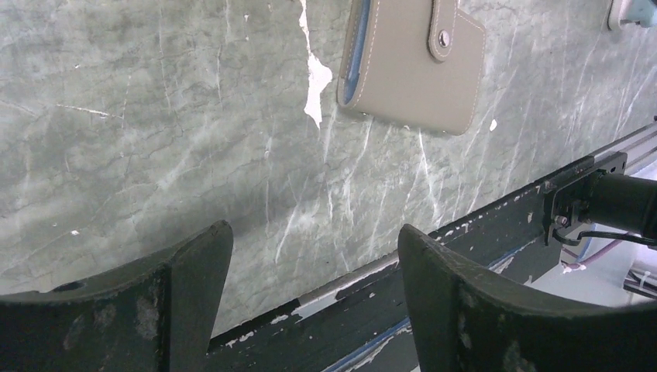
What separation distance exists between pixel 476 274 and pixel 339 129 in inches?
5.15

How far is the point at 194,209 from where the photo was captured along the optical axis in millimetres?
164

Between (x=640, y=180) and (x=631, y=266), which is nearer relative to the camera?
(x=640, y=180)

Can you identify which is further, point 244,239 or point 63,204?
point 244,239

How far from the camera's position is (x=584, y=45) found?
34.0cm

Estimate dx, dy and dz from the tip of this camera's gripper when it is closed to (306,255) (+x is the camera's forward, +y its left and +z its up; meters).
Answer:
(0.059, 0.007, -0.024)

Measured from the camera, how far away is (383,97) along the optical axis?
0.187m

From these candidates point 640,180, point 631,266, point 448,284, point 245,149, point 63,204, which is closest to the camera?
point 448,284

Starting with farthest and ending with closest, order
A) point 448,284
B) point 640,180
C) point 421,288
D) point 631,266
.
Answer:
1. point 631,266
2. point 640,180
3. point 421,288
4. point 448,284

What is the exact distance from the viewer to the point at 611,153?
0.439 metres

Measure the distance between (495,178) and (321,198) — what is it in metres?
0.186

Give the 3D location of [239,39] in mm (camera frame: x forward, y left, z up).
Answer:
(158, 42, 71)

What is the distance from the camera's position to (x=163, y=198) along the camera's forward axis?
0.155 meters

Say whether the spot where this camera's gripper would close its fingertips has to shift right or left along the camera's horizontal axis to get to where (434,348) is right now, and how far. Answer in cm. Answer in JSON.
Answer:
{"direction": "right", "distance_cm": 3.7}

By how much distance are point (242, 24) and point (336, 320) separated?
19.2cm

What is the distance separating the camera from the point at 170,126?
150mm

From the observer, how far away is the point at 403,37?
185 millimetres

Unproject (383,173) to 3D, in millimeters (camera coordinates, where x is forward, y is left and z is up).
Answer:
(227, -38, 10)

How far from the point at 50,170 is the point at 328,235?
14.3 centimetres

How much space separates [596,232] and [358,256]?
0.344 m

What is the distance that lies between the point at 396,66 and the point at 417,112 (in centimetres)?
3.5

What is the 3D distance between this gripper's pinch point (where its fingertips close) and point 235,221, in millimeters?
51

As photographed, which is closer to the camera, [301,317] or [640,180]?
[301,317]

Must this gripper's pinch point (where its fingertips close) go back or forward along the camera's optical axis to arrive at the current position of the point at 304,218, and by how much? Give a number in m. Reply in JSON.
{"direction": "forward", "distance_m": 0.052}

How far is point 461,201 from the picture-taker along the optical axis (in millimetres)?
283

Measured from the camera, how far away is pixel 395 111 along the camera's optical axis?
0.197 meters

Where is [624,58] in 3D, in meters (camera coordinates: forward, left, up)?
(0.401, -0.360, 0.157)
